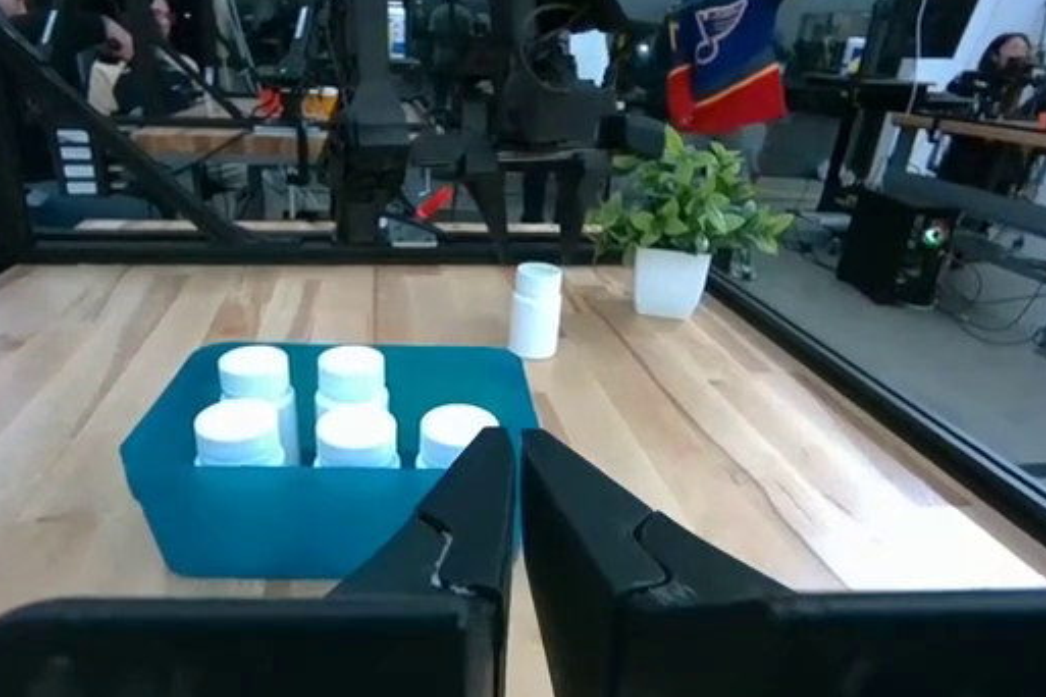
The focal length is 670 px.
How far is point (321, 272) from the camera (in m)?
0.714
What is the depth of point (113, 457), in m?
0.390
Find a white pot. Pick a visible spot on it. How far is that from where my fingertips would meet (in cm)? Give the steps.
Where the fingertips would meet: at (527, 466), depth ~ 10.9 cm
White pot: at (671, 284), depth ~ 60.7 cm
Ahead = object depth - fingertip depth = 60.7 - 10.9 = 49.8 cm
Right of the fingertips ~ 18.0 cm
Down from the fingertips ~ -8.2 cm
Straight-line distance = sqrt(ahead**2 + right**2 + down**2) = sqrt(49.8**2 + 18.0**2 + (-8.2)**2) = 53.6 cm
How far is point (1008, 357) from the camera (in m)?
2.460
